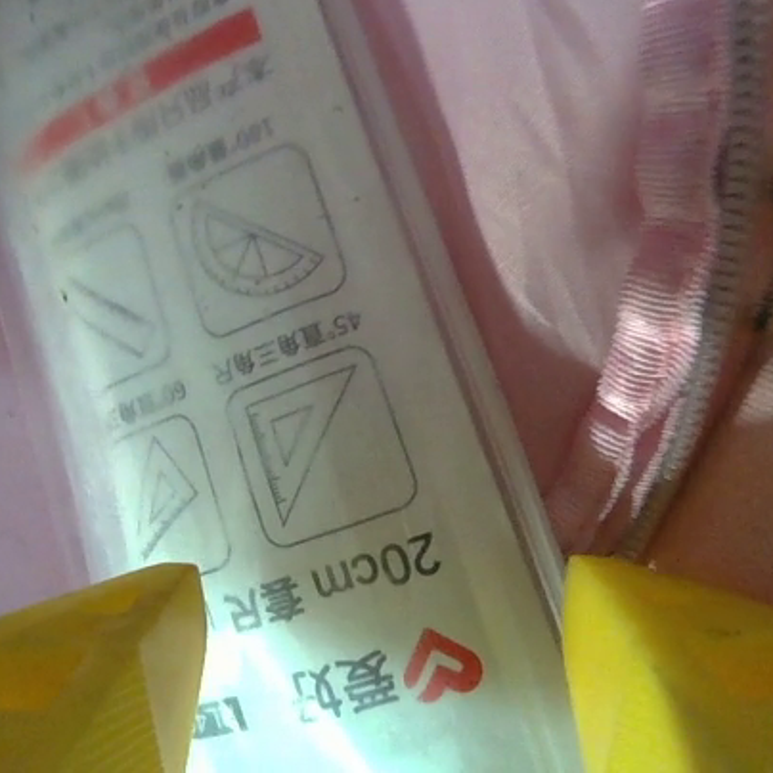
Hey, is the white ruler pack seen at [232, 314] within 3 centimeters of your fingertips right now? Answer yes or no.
no
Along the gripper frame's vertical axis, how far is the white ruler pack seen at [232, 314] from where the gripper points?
up by 2.4 centimeters
